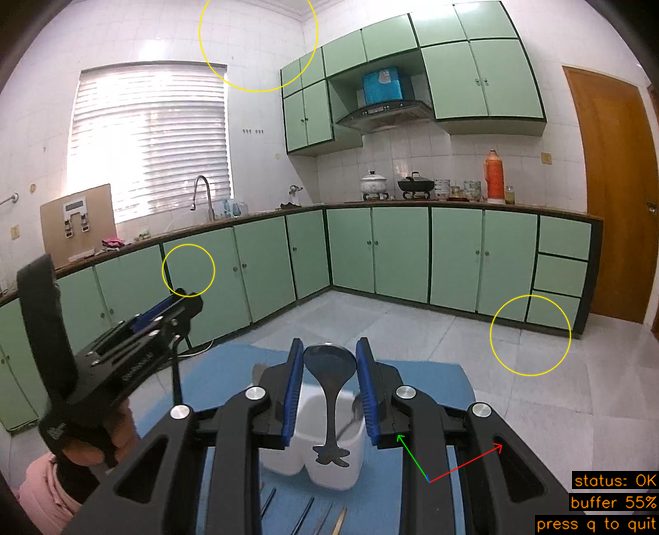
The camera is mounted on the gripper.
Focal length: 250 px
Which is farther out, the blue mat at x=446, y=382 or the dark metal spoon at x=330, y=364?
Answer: The blue mat is further.
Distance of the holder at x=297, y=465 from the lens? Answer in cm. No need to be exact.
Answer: Somewhere near 27cm.
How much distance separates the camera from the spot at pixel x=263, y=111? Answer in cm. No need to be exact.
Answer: About 206cm from the camera.
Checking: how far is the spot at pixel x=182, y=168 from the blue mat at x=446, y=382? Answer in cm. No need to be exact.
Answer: They're about 215cm apart.
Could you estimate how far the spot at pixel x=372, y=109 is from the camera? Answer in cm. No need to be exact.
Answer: 160cm.
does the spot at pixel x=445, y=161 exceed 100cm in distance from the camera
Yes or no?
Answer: Yes.
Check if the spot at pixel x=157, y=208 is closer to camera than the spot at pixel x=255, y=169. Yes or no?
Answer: Yes.
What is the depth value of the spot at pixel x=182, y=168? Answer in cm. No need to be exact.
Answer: 164cm, roughly.
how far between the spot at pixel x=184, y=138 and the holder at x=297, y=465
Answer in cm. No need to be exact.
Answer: Roughly 224cm.
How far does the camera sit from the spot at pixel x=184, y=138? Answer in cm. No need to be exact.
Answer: I'd say 158cm.
